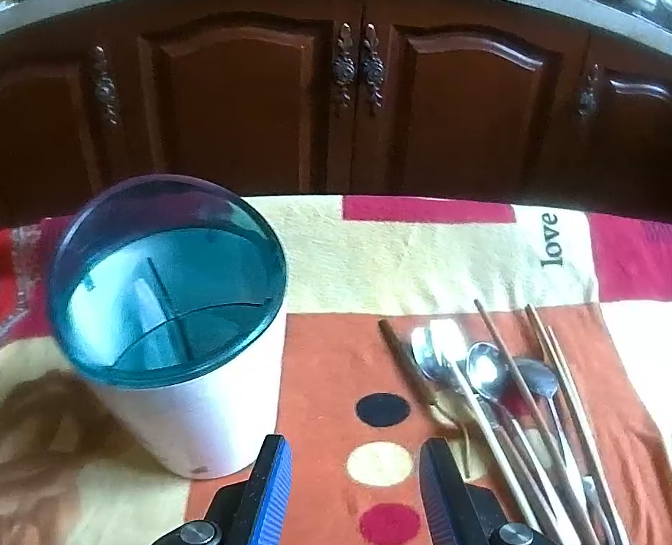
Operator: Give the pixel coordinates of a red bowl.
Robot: I don't see any red bowl in this image.
Operator: So how far away from us is point (211, 450) in this picture (mm)?
Robot: 218 millimeters
Operator: Find the depth of point (495, 56). Answer in mm.
Robot: 669 millimeters
Operator: Tell me the distance between the camera and the smooth white cylindrical holder at (205, 407). Answer in mm.
Robot: 187 millimeters
